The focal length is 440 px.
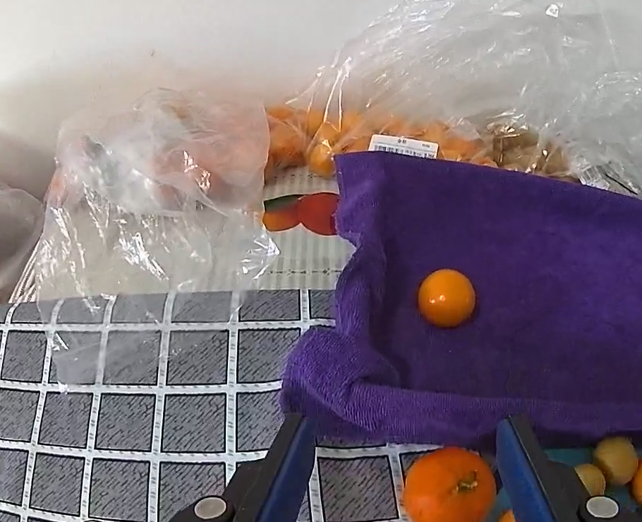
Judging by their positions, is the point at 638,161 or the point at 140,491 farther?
the point at 638,161

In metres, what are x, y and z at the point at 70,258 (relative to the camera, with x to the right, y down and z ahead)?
(-0.171, -0.007, 0.260)

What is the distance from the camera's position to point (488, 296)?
0.267m

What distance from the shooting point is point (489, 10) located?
287mm

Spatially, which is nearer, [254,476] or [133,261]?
[254,476]

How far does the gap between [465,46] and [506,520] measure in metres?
0.367

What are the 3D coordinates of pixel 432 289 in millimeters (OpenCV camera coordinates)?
(63, 16, 241)

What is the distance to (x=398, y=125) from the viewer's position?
36.1 centimetres

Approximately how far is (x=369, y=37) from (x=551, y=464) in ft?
1.156

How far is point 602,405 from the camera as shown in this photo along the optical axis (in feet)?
0.567

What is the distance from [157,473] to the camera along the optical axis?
0.638 ft

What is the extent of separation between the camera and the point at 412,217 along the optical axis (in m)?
0.310

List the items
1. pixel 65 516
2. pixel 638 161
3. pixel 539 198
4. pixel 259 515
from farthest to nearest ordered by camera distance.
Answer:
1. pixel 638 161
2. pixel 539 198
3. pixel 65 516
4. pixel 259 515

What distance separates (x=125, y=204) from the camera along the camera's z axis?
0.919 ft

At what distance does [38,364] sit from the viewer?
0.233 metres

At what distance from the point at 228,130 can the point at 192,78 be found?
0.133 meters

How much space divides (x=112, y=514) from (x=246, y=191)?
205 mm

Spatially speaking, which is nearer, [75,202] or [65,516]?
[65,516]

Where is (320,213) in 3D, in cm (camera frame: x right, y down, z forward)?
(-0.1, -3.7, 34.0)

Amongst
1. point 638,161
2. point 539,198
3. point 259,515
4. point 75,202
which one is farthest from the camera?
point 638,161

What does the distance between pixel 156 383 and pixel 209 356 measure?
3.6cm

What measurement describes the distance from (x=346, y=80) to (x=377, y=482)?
1.022 feet

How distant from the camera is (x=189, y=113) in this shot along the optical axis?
1.071ft
